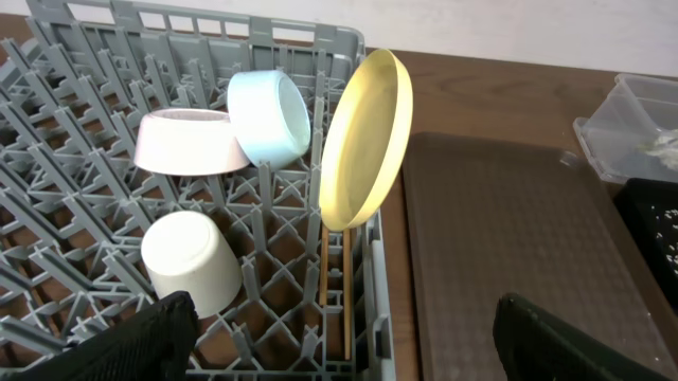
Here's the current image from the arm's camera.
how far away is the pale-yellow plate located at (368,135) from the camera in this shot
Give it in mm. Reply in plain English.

Measured from the camera, the pale-yellow plate is 368 mm away.

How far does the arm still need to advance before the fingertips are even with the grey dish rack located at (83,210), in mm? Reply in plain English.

The forward distance from the fingertips along the approach axis to the grey dish rack is 196 mm.

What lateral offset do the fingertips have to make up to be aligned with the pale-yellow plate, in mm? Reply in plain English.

The lateral offset of the pale-yellow plate from the gripper fingertips is 28 mm right.

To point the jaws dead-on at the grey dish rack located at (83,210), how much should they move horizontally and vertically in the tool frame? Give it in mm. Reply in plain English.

To center the grey dish rack located at (83,210) on the tool axis, the gripper moves 232 mm left and 78 mm down.

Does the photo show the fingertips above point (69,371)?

Yes.

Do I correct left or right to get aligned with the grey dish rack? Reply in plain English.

Measured against the claw, the grey dish rack lies left.

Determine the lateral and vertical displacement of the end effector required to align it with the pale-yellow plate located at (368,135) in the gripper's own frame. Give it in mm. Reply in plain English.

In the end effector's frame, pointing the fingers straight at the pale-yellow plate located at (368,135) calls for a shift of 28 mm right and 37 mm down.

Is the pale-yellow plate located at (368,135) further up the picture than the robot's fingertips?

Yes.

